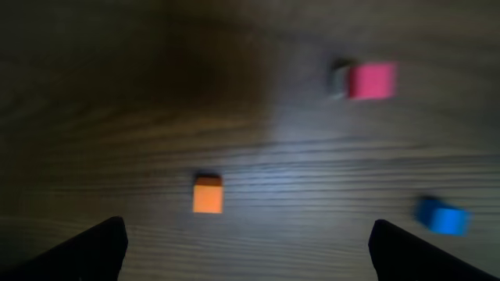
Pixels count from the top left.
Question: left or right for the orange cube at pixel (208,188)
Answer: left

Question: How much approach distance remains between the fingertips and the orange cube at pixel (208,188)?
Answer: 116 mm

